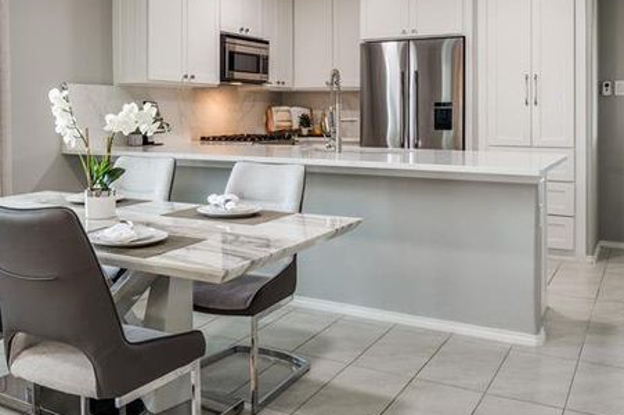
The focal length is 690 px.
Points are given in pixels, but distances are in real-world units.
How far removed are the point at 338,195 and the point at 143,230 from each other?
5.99 feet

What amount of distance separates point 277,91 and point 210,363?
4350 mm

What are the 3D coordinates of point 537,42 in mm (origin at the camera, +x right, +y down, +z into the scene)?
(1718, -1288, 5443)

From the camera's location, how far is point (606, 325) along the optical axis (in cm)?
402

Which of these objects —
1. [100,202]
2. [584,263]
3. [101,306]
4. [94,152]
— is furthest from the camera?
[584,263]

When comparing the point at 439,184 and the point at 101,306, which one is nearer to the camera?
the point at 101,306

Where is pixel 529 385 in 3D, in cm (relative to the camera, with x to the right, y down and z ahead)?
(90, 73, 314)

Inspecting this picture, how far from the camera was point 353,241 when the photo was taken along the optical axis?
4.01 meters

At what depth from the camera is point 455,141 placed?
572 centimetres

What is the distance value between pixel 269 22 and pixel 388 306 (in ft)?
10.8

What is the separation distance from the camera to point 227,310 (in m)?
2.69

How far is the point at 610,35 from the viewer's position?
5.98 metres

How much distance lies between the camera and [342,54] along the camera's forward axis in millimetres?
6550

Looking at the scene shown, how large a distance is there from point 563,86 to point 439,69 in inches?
36.6

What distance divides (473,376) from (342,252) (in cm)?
109

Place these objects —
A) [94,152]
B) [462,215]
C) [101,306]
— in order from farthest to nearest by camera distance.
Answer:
[94,152] > [462,215] > [101,306]

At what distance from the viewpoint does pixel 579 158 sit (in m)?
5.45

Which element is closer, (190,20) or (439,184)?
(439,184)

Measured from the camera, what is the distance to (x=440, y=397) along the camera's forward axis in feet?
9.76

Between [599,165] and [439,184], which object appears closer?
[439,184]

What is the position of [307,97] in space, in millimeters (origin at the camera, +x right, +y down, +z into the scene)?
(-51, -1151, 7111)

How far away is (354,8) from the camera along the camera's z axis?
21.0ft

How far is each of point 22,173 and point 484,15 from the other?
373 cm
